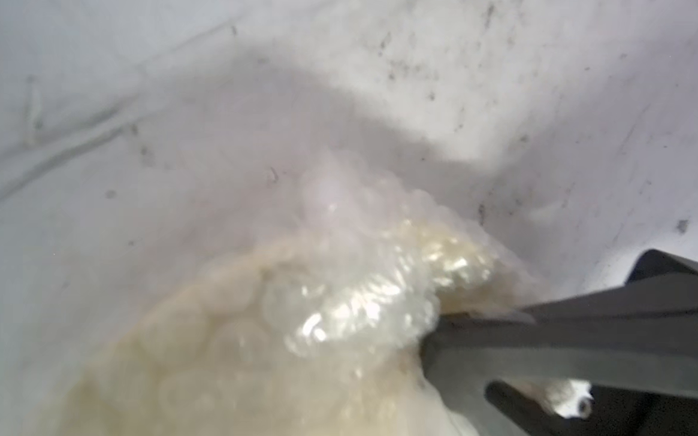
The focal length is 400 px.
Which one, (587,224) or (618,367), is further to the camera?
(587,224)

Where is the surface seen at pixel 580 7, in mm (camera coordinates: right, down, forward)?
(58, -49, 107)

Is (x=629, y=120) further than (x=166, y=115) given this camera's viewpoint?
Yes

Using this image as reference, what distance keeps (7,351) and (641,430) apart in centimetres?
14.3

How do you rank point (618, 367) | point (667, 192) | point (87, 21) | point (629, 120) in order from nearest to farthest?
point (87, 21), point (618, 367), point (629, 120), point (667, 192)

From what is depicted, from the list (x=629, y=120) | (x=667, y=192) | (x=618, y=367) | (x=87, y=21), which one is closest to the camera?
(x=87, y=21)

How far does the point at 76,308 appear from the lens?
77 millimetres

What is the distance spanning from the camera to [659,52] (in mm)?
128

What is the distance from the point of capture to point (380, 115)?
3.61 inches

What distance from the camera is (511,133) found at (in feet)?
0.368

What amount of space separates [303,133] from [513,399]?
0.085 meters

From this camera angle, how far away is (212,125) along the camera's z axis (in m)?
0.077

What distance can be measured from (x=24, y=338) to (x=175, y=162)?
0.142 feet

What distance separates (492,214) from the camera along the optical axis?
0.398 ft

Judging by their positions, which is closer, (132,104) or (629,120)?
(132,104)

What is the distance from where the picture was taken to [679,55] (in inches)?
5.24

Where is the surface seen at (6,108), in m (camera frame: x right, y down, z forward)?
(-0.052, -0.015, 0.062)

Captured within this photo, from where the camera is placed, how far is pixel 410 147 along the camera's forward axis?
9.9 centimetres

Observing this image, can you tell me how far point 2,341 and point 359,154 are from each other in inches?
3.10

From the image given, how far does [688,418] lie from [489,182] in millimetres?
69

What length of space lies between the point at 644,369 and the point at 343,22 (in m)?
0.091

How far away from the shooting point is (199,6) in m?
0.069

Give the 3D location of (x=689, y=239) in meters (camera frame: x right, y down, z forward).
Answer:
(0.159, 0.010, 0.190)
